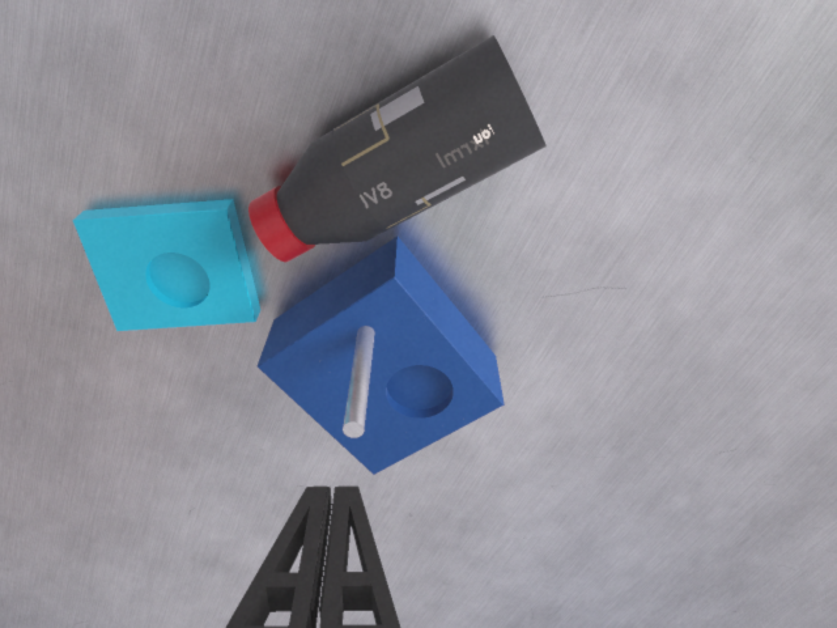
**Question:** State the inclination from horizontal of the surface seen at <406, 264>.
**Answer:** 90°

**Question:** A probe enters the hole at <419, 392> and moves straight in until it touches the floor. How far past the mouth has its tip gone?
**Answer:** 0.006 meters

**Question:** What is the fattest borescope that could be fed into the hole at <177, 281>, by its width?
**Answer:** 0.030 meters

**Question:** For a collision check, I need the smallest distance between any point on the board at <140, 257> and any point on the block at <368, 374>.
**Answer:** 0.008 meters

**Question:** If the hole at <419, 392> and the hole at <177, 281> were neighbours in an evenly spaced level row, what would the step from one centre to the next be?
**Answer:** 0.123 meters

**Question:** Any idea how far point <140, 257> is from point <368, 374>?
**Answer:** 0.127 meters

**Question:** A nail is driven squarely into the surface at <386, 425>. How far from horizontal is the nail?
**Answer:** 90°

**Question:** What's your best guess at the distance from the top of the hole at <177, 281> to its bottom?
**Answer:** 0.005 meters

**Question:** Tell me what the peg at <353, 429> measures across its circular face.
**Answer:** 0.008 meters

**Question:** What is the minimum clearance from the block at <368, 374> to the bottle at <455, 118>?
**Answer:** 0.015 meters

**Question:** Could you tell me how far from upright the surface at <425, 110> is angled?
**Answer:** 47°

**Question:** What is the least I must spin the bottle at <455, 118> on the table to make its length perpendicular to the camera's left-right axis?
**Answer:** 60°

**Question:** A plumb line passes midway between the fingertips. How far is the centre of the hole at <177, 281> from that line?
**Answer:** 0.097 meters

